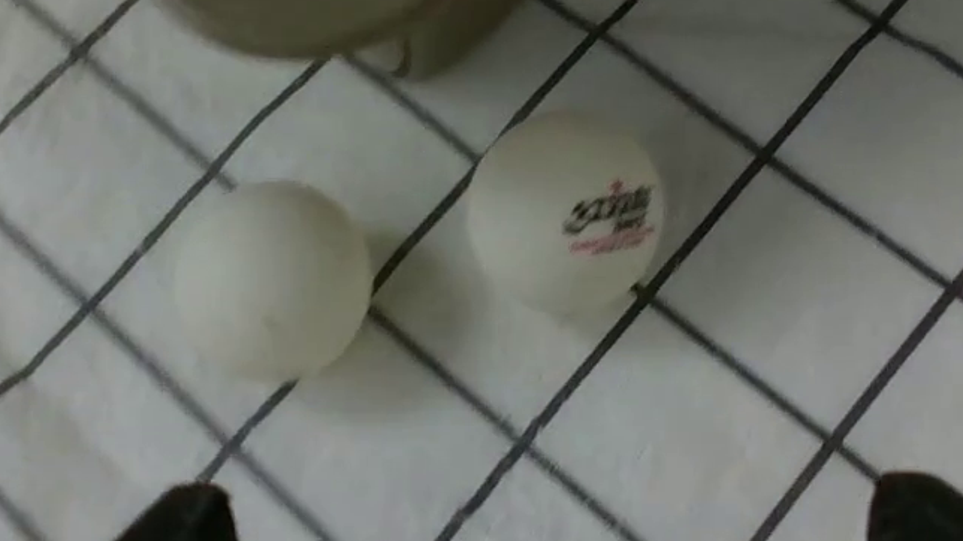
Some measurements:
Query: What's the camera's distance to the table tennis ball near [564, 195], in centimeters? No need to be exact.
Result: 26 centimeters
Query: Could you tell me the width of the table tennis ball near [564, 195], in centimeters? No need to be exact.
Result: 4 centimeters
